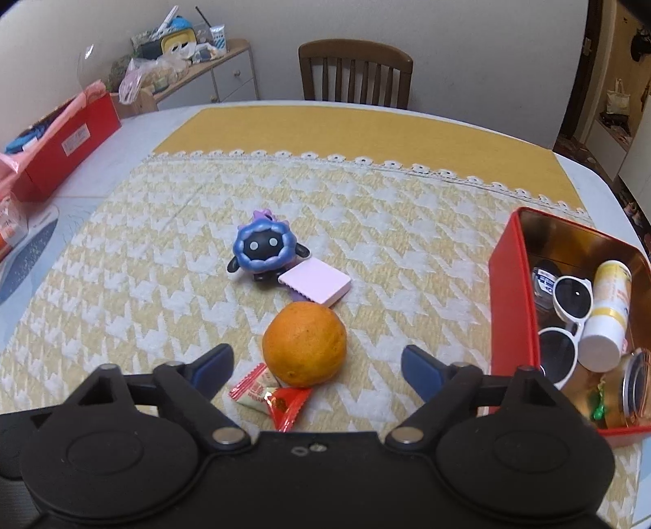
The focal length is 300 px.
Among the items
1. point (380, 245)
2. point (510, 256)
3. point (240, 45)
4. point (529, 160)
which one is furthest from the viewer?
point (240, 45)

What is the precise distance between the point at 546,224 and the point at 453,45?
0.969m

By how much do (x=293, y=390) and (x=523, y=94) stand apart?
4.088 ft

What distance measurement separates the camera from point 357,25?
0.775 m

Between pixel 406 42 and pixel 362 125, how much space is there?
29.29 inches

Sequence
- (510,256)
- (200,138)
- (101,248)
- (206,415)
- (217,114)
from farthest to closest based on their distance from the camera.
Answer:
(217,114) → (200,138) → (101,248) → (510,256) → (206,415)

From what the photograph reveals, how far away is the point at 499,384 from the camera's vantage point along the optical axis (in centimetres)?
7.9

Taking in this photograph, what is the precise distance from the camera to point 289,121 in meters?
0.426

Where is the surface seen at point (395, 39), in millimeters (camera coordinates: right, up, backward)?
(263, 830, -789)

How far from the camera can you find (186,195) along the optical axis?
33.3cm

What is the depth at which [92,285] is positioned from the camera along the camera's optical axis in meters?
0.260

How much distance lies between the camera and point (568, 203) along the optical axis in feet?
0.973

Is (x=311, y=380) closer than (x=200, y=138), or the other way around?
(x=311, y=380)

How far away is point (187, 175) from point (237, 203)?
11.4 centimetres

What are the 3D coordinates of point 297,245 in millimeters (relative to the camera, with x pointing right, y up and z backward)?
(-17, 26, -239)

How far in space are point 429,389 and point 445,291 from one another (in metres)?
0.150

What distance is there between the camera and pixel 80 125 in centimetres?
43.1

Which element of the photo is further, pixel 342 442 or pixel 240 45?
pixel 240 45

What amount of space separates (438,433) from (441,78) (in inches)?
46.53

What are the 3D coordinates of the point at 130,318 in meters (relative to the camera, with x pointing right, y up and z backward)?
(-0.171, -0.037, -0.235)

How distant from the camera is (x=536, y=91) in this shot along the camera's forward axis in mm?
751

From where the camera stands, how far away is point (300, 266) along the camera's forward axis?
23.5 cm
